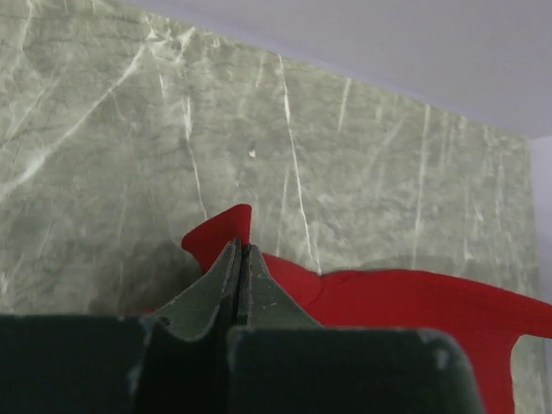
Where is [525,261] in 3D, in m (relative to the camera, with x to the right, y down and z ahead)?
(0.412, 0.090, 0.649)

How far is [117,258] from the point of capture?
0.799ft

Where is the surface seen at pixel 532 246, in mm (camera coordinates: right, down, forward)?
(438, 68, 672)

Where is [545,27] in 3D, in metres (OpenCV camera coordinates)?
(0.234, -0.156, 0.341)

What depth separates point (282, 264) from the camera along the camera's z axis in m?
0.325

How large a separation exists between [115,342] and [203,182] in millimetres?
260

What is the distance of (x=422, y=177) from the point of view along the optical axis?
1.550ft

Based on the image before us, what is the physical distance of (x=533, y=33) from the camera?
0.350 m

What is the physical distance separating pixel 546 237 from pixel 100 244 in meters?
0.738

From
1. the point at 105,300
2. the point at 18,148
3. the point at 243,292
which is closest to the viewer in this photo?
the point at 243,292

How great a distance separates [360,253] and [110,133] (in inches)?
10.18

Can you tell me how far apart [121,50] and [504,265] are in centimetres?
59.5

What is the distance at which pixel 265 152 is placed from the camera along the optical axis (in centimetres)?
32.6

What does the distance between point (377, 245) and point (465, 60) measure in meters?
0.207

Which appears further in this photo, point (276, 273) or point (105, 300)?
point (276, 273)

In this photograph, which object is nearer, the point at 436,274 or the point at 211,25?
the point at 211,25

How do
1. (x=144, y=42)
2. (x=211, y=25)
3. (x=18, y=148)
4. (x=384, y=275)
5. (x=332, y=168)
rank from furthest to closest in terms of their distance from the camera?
(x=384, y=275), (x=332, y=168), (x=211, y=25), (x=144, y=42), (x=18, y=148)

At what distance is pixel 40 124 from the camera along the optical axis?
8.74 inches

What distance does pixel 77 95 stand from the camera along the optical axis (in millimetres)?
236

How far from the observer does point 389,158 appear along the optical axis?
1.423 ft

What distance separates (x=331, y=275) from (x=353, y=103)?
178 millimetres

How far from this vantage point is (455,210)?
51.6 cm

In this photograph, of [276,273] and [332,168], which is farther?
[332,168]
